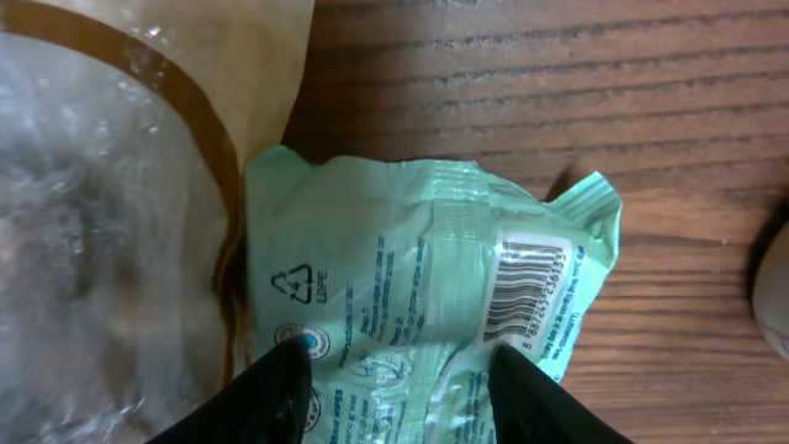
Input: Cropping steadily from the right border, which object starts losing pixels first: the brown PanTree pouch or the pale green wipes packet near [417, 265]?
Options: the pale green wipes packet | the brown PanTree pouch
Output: the pale green wipes packet
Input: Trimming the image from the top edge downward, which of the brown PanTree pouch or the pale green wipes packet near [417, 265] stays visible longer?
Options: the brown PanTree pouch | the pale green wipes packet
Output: the pale green wipes packet
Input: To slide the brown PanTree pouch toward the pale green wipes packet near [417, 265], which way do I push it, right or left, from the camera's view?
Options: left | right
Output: right
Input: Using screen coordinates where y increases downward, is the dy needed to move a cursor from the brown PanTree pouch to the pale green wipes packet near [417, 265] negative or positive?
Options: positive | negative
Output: positive
